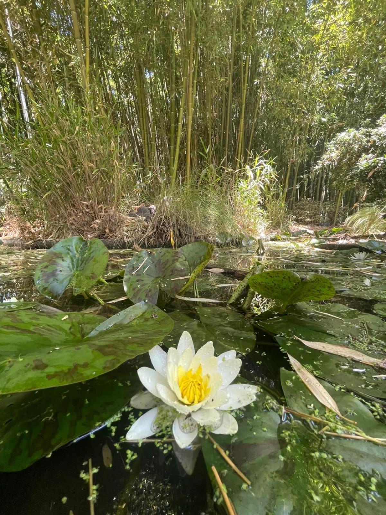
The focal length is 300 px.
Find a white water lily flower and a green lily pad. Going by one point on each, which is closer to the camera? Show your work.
White water lily flower: pixel (190, 391), depth ≈ 28.1 cm
Green lily pad: pixel (214, 329), depth ≈ 42.5 cm
Compare the depths: 28.1 < 42.5
Closer: white water lily flower
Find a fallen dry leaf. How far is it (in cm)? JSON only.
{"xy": [315, 387], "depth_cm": 31.4}
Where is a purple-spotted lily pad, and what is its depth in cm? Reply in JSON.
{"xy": [164, 271], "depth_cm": 53.8}
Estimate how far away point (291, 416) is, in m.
0.284
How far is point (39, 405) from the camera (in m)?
0.283
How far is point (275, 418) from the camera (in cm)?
28.0
